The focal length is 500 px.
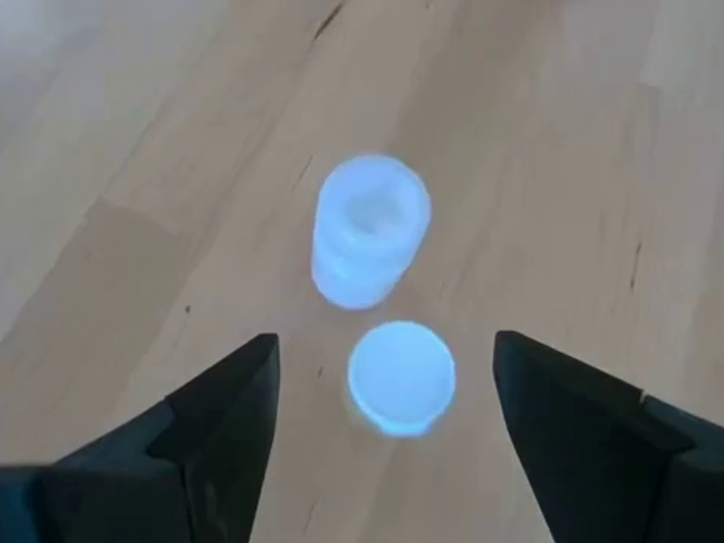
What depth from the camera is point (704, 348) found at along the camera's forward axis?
20.0cm

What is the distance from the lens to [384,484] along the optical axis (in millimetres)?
172

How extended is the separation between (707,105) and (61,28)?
11.80 inches

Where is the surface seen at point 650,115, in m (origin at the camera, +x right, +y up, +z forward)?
(0.134, 0.072, 0.233)

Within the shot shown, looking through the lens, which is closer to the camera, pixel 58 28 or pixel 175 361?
pixel 175 361

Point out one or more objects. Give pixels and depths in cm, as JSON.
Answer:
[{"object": "bottle", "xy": [401, 376], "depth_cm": 12.0}]

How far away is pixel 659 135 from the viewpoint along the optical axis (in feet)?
0.756

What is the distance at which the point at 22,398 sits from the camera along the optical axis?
0.168m

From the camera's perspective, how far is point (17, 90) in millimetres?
205

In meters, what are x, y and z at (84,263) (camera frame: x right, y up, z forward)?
(-0.104, 0.003, 0.185)

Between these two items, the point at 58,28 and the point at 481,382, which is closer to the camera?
the point at 481,382

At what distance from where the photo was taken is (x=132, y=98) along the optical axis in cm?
20.9

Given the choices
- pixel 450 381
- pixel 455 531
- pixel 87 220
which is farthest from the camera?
pixel 87 220

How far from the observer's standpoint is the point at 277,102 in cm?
21.5

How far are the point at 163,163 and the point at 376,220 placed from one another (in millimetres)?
112

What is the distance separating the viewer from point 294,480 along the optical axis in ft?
0.556

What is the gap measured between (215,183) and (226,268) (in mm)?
37

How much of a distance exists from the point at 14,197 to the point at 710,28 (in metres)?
0.332
